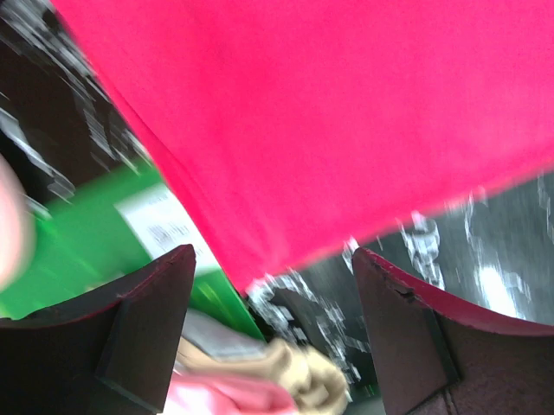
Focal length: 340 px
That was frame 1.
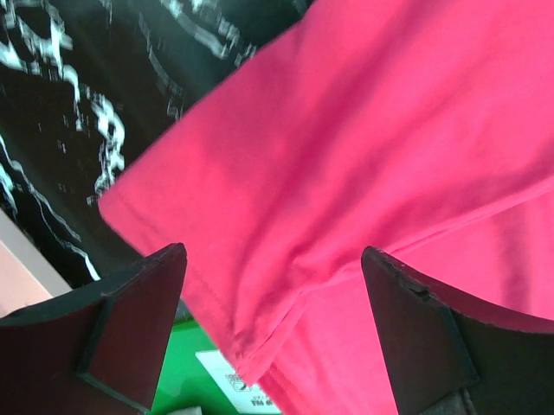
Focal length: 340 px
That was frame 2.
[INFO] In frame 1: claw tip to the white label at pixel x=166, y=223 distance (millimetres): 141
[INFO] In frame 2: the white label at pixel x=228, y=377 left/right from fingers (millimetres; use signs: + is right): -37
